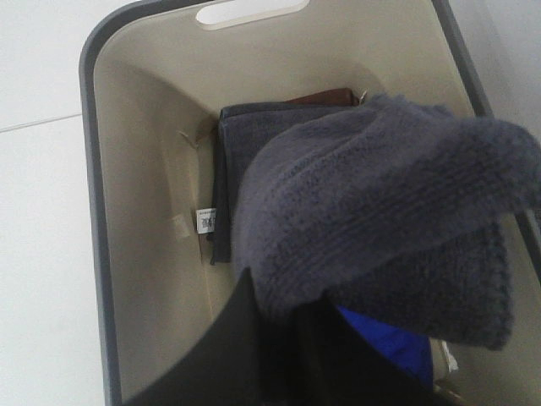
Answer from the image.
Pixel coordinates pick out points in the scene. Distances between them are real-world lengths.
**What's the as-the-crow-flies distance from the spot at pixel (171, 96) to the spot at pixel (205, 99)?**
around 3.7 centimetres

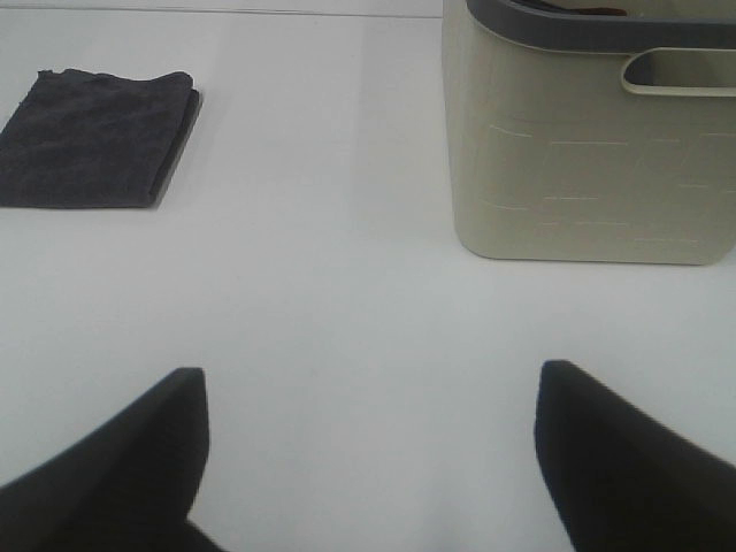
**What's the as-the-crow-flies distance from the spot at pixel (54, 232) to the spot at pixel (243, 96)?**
around 22.8 centimetres

